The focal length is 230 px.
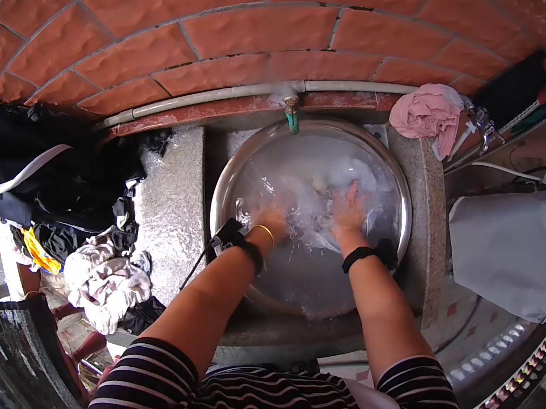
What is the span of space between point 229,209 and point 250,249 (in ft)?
0.464

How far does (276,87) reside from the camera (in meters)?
0.390

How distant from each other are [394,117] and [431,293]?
40.9 cm

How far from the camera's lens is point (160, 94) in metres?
0.376

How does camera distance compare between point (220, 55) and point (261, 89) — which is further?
point (261, 89)

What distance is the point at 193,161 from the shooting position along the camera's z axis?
502mm

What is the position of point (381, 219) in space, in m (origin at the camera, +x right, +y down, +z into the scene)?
(0.280, 0.039, 0.542)

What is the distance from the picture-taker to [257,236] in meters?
0.448

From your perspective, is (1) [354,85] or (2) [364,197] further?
(2) [364,197]

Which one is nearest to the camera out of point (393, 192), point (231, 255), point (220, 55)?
point (220, 55)

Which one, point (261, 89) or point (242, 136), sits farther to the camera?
point (242, 136)

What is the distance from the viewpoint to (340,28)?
0.769ft

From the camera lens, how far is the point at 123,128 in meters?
0.415

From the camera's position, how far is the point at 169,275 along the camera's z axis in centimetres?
47.2

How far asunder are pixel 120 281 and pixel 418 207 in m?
0.723

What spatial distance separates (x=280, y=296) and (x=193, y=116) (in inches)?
17.48

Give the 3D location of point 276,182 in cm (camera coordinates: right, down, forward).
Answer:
(0.7, -5.1, 54.0)

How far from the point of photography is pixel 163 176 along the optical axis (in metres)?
0.499

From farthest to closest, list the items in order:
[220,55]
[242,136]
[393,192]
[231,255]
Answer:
[242,136], [393,192], [231,255], [220,55]

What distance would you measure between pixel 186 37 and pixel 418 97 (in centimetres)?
42.2

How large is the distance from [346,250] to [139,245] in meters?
0.489

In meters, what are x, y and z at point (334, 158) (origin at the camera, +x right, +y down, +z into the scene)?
(0.153, -0.116, 0.550)

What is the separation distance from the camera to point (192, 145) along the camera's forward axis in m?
0.507
